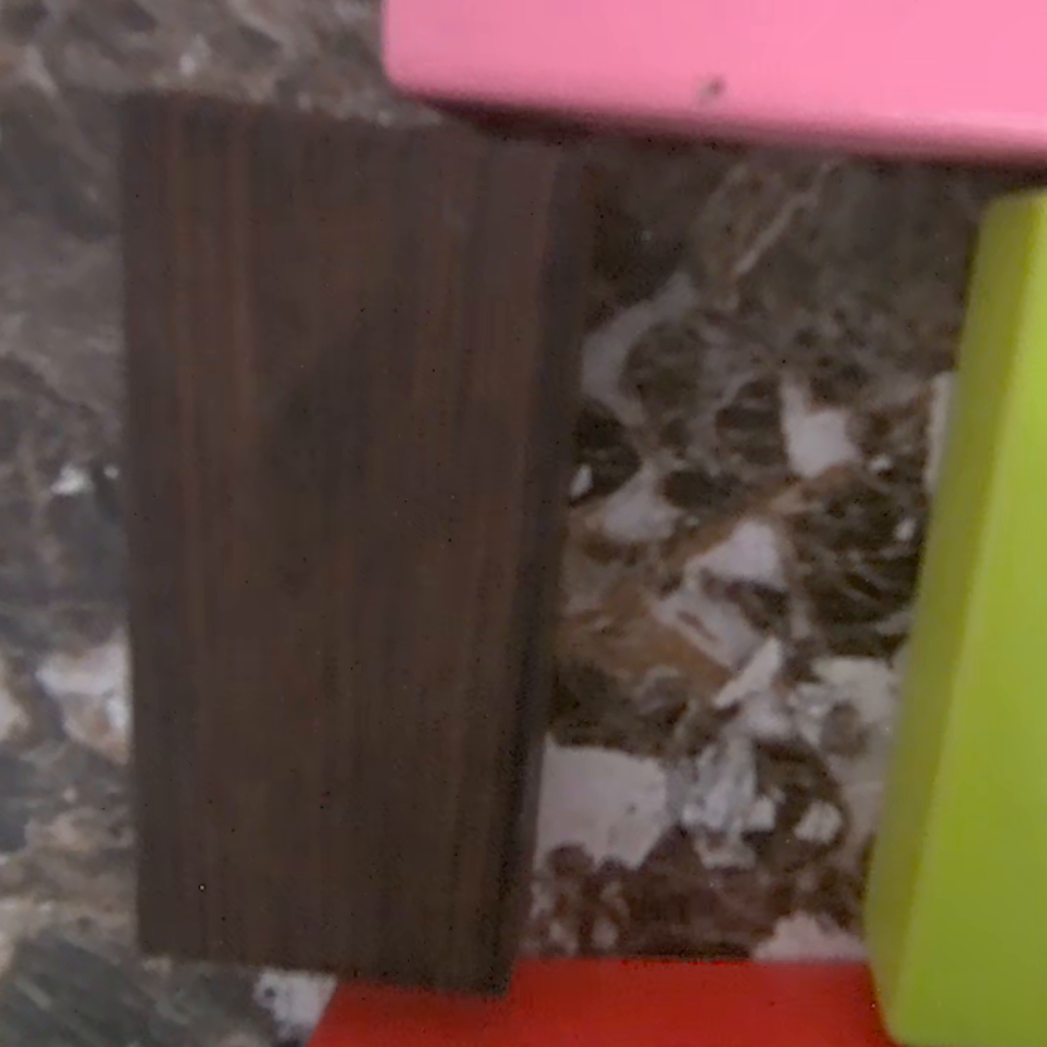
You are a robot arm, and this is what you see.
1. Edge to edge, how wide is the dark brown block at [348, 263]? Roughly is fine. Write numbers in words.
three centimetres
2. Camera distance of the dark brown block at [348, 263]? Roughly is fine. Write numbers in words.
six centimetres
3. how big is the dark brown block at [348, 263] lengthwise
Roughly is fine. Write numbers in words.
six centimetres
